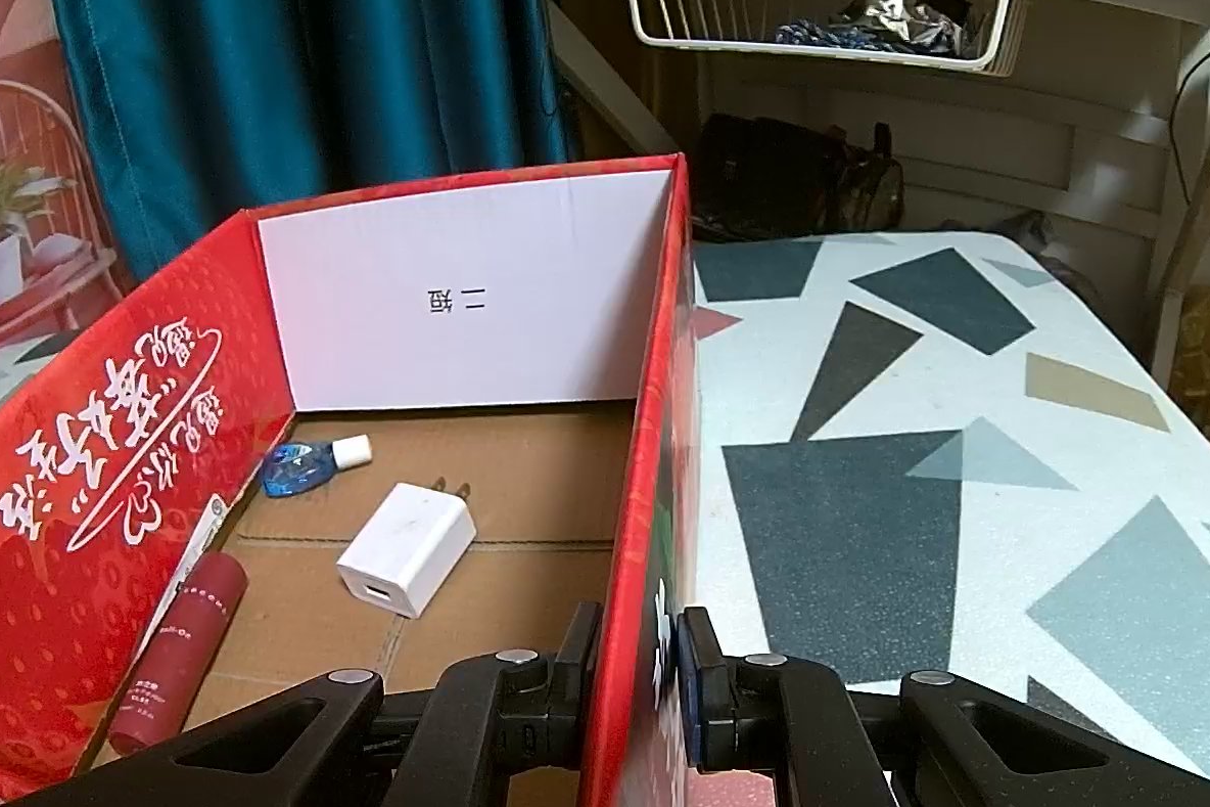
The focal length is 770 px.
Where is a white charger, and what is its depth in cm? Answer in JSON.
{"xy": [405, 553], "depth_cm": 27.2}
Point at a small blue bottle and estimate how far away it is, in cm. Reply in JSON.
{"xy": [308, 459], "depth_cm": 34.0}
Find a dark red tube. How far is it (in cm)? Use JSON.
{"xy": [175, 651], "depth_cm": 23.5}
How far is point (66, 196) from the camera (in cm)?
84.0
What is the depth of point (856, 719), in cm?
7.9
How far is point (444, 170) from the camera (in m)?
0.598
